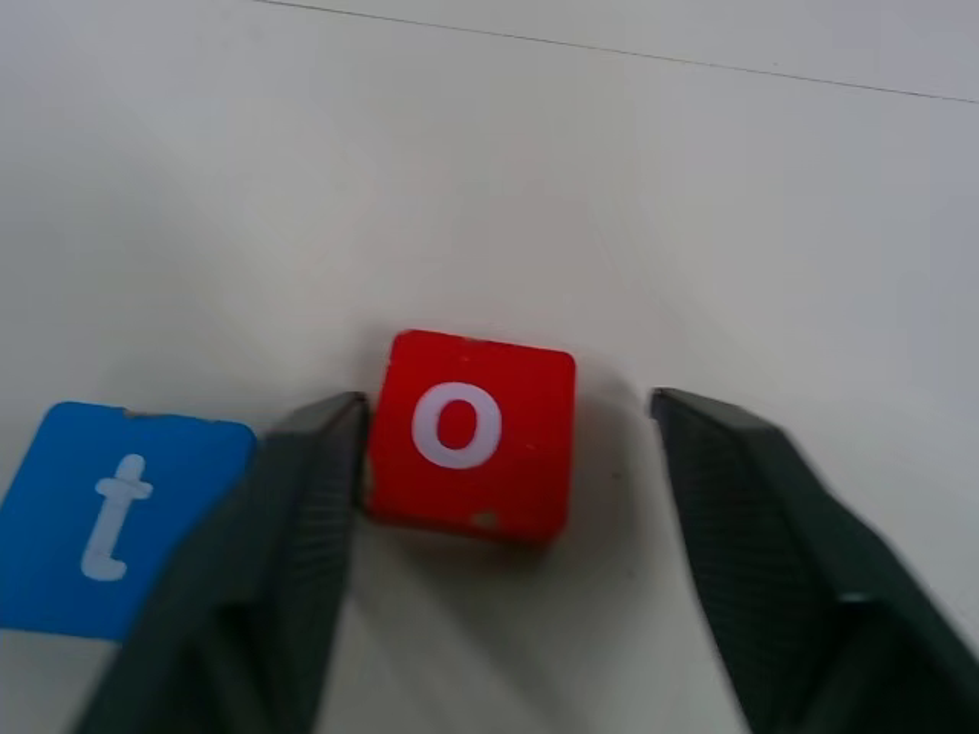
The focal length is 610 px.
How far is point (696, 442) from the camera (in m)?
0.09
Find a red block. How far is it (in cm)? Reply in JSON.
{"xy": [470, 431], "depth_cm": 9.3}
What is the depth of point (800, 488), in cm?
6.9
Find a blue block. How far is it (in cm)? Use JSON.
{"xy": [107, 517], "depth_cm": 8.3}
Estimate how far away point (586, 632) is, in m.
0.09
